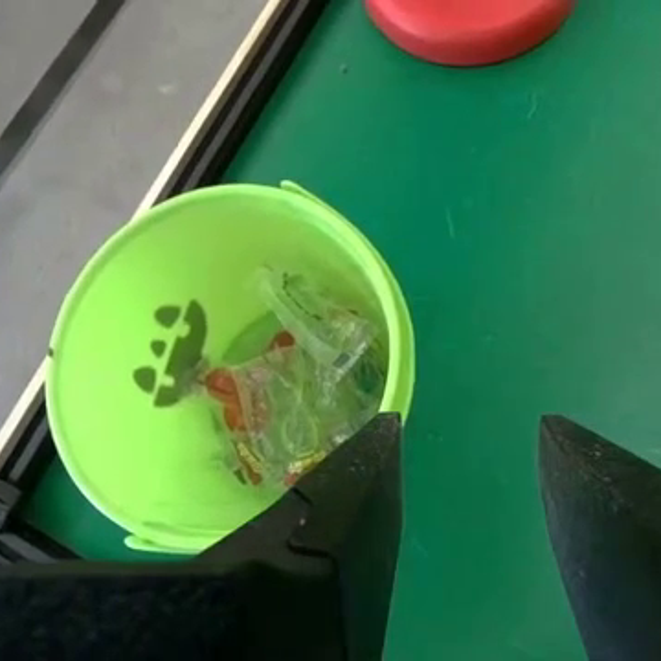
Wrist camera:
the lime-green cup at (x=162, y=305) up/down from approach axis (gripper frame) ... down: 3.1 centimeters
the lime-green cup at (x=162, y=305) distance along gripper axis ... 18.5 centimeters
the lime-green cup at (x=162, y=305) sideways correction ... left: 13.8 centimeters
